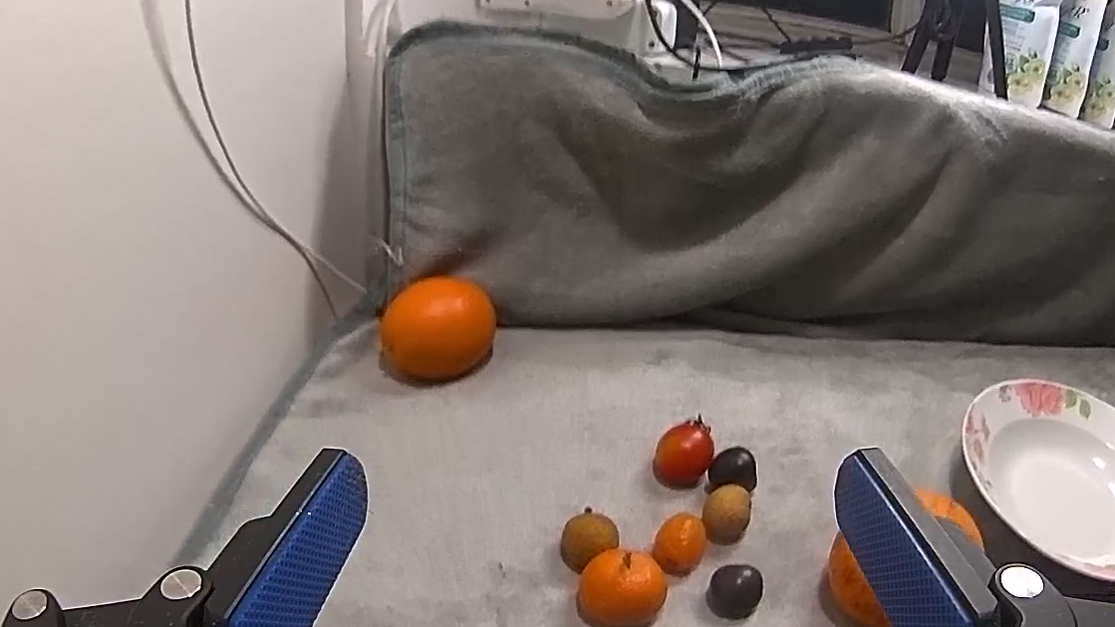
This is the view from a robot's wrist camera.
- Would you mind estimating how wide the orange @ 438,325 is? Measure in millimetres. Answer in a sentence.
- The real width of the orange @ 438,325 is roughly 74 mm.
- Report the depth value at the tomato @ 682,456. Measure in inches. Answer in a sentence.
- The tomato @ 682,456 is at a depth of 12.3 in.
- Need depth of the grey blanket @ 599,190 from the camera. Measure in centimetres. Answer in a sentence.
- The grey blanket @ 599,190 appears at a camera distance of 42.7 cm.
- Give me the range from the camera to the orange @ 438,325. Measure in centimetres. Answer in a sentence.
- From where the picture was taken, the orange @ 438,325 is about 36.5 cm away.
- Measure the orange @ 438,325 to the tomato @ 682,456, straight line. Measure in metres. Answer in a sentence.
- The orange @ 438,325 and the tomato @ 682,456 sit about 0.165 m from each other.
